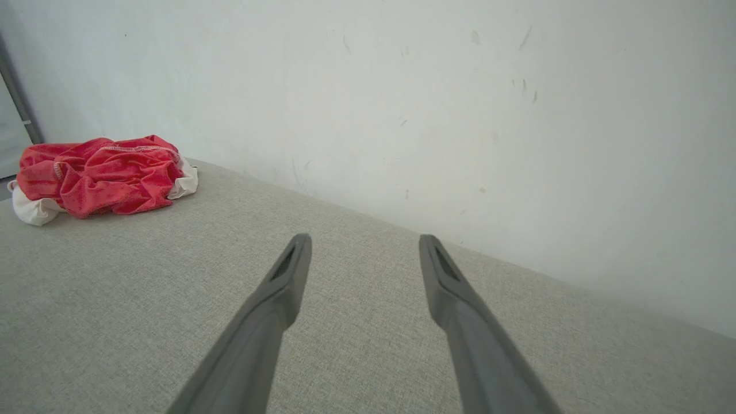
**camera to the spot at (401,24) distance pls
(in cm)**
41.0 cm

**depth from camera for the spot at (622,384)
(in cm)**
22.2 cm

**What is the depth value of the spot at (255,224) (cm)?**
36.3 cm

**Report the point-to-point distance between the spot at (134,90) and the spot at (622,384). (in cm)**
113.2 cm

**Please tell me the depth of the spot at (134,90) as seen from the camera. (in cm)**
76.1 cm

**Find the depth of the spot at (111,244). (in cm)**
30.0 cm

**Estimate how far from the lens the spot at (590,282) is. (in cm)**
44.8 cm

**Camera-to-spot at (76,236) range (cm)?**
30.9 cm

